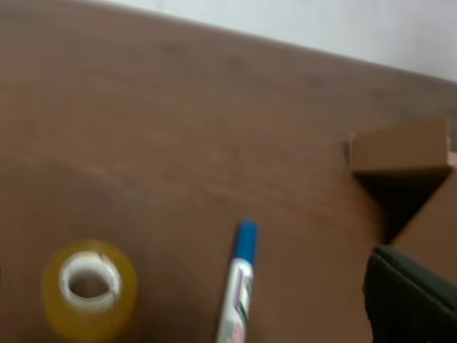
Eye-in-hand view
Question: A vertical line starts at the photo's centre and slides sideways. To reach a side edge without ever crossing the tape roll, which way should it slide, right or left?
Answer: Right

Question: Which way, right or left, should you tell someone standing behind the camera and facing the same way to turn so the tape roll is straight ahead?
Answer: Left

